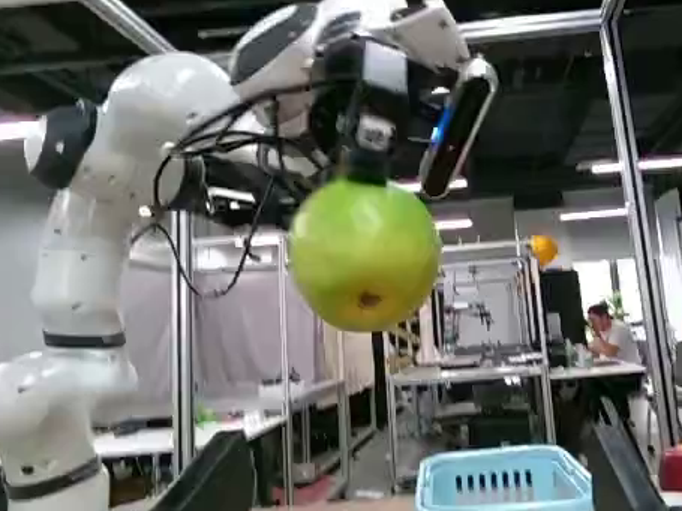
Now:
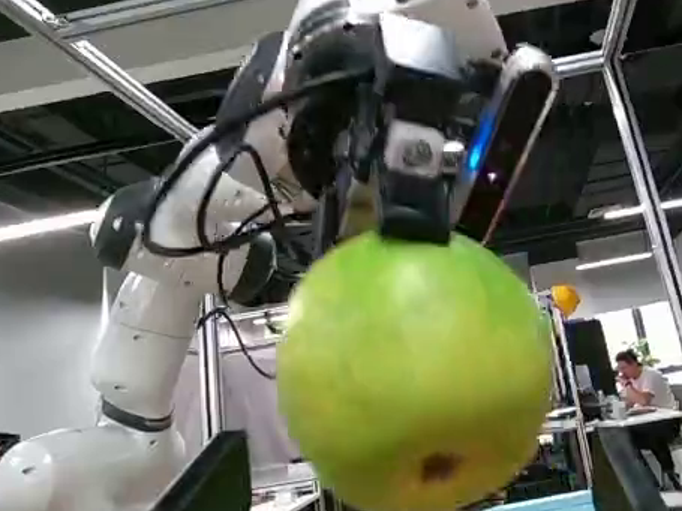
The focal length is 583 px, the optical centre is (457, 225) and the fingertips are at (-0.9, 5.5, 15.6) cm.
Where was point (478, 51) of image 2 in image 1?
[446, 57]
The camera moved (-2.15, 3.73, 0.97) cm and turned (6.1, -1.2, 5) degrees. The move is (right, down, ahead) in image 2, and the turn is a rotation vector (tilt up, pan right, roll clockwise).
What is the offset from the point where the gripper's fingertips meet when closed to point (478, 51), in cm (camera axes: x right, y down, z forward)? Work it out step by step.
In image 1: (446, 57)
Lens distortion: small
With the camera's turn undone = (446, 57) rotated by (-6.1, 1.2, -5) degrees = (447, 123)
Shift in y = 123 - 51 = 72 px
Pixels from centre = 123 - 225 = -102 px
Depth = (focal length × move down - pixels from centre × move ahead) / shift = (583 × 3.73 - (-102) × 0.97) / 72 = (2174.59 - (-98.94)) / 72 = 2273.53 / 72 = 31.6 cm
Right of the camera = (x - centre x) × depth / focal length = (478 - 457) × 31.6 / 583 = 1.1 cm
Down from the camera = (y - centre y) × depth / focal length = (51 - 225) × 31.6 / 583 = -9.4 cm
From the fingertips = (right, down, depth) - fingertips = (1.1, -9.4, 31.6) - (-0.9, 5.5, 15.6) = (2.0, -14.9, 16.0) cm
Between the fingers? no
